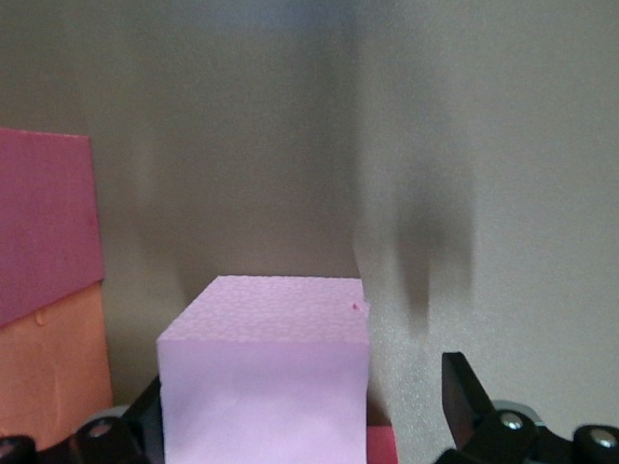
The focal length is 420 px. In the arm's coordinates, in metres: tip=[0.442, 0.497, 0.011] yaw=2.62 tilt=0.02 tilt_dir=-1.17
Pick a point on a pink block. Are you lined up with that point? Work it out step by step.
Pink block: at (264, 378)
Where the gripper would land: (319, 358)
Error right in the image ≈ -0.013 m
Error up in the image ≈ 0.016 m (as if seen from straight overhead; perspective puts the point's pixel below the landing spot)
Image right, in the arm's axes = (cos(yaw), sin(yaw)) = (cos(2.62), sin(2.62)) = (-0.867, 0.498)
Image up, in the arm's axes = (-sin(yaw), cos(yaw)) = (-0.498, -0.867)
Move = error right × image right + error up × image up = -0.013 × (-0.867, 0.498) + 0.016 × (-0.498, -0.867) = (0.003, -0.020) m
New position = tip + move = (0.442, 0.497) + (0.003, -0.020) = (0.445, 0.477) m
Length of the move = √(0.003² + (-0.020)²) = 0.02022 m
Lined up (within 0.02 m)? 0.02022 ≥ 0.02, so no
